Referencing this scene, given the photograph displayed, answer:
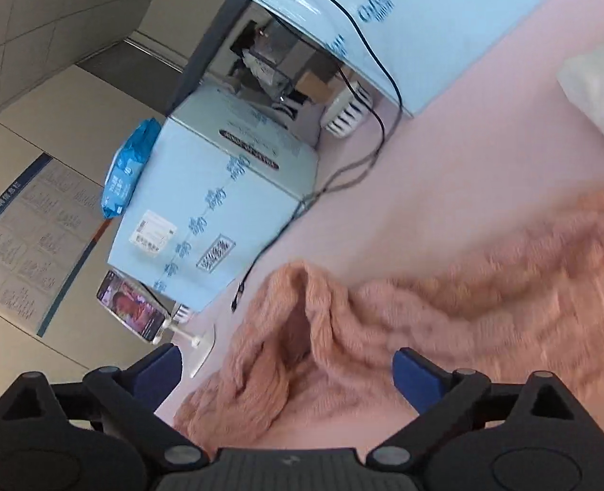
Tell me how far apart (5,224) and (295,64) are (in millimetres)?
2148

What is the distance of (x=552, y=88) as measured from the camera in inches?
9.34

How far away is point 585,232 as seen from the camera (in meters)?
0.16

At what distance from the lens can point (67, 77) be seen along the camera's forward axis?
2499mm

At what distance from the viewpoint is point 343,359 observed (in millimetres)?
256

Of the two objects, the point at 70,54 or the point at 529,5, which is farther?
the point at 70,54

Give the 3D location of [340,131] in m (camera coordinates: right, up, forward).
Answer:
(0.067, 0.197, 0.593)

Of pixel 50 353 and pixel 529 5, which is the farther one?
pixel 50 353

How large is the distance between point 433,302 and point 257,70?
109.02 inches

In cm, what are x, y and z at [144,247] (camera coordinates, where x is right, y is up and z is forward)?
(-34.1, -0.1, 72.0)

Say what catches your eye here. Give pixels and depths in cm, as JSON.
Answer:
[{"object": "white stand", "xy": [201, 351], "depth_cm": 66.1}, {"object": "sweater", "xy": [407, 323], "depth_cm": 23.7}]

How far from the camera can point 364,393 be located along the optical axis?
0.25 metres

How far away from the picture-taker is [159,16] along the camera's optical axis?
3252 millimetres

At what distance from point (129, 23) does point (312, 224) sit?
4.09 m

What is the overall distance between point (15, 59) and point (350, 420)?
117.22 inches

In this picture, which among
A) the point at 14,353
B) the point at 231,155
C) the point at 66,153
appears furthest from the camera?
the point at 66,153

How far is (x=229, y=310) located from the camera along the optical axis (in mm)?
668

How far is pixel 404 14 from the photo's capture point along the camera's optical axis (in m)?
0.34
